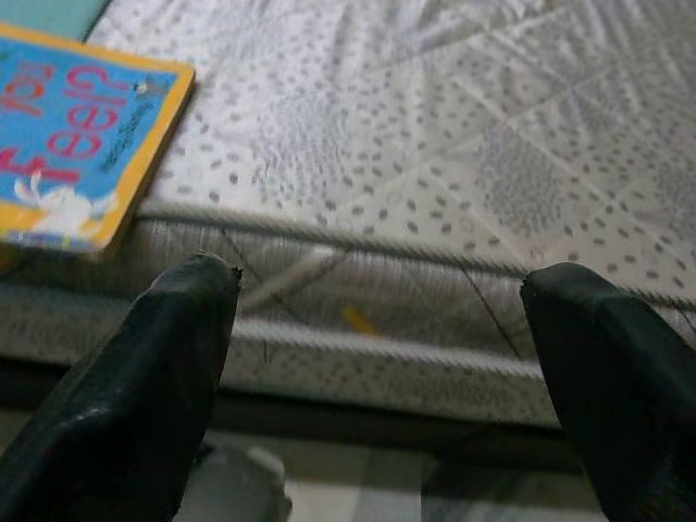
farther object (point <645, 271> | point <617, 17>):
point <617, 17>
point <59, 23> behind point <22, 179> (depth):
9.1 centimeters
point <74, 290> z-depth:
26.3 centimeters
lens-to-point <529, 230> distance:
29.0 centimeters
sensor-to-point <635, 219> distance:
31.3 centimeters
